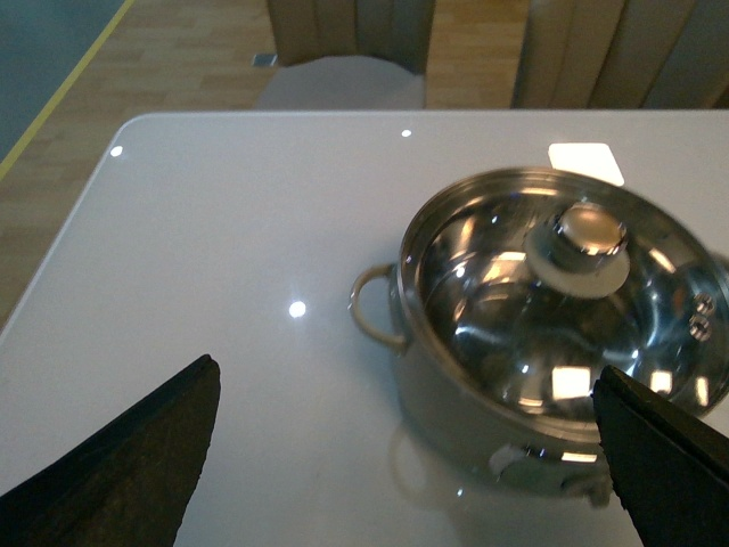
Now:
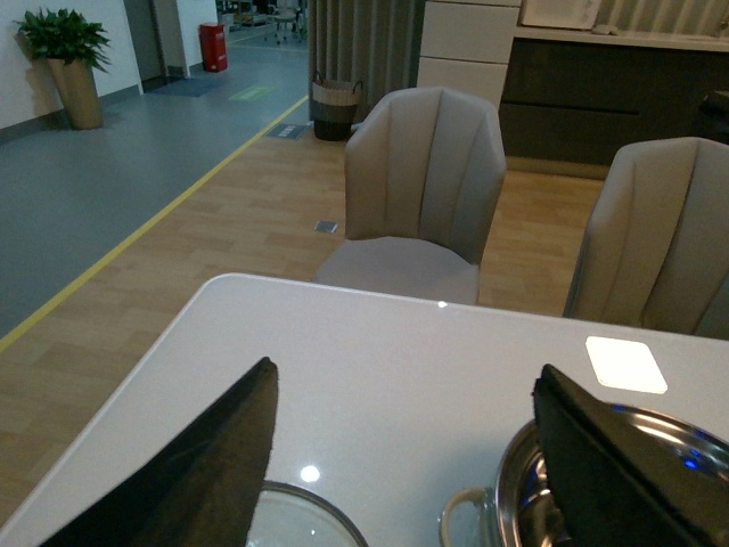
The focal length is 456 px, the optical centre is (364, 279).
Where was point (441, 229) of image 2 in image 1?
[380, 40]
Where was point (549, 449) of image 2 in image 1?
on the gripper
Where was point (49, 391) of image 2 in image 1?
[17, 275]
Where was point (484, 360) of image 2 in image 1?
[415, 164]
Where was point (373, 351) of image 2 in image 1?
[303, 171]
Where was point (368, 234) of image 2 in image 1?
[302, 57]
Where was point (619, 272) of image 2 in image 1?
[564, 60]
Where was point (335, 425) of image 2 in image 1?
[271, 245]
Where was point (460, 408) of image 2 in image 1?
[391, 211]
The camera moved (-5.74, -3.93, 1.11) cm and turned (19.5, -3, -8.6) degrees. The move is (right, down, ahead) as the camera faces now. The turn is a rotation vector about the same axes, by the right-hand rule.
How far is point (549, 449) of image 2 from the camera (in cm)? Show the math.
Same point in image 1: it moves with the camera, so can't triangulate
Depth by eye ~ 9.2 cm
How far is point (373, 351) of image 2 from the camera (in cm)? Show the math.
Same point in image 1: (303, 171)
Lens distortion: small
With the camera's turn undone = (303, 171) rotated by (-19.5, 3, 8.6) degrees = (333, 322)
Shift in x = 333 - 373 = -40 px
Pixels from centre = 333 - 364 = -31 px
Depth = (focal length * move right - pixels from centre * move ahead) / shift = (456 * (-5.74) - (-31) * 1.11) / (-40) = (-2617.44 - (-34.41)) / (-40) = -2583.03 / (-40) = 64.6 cm
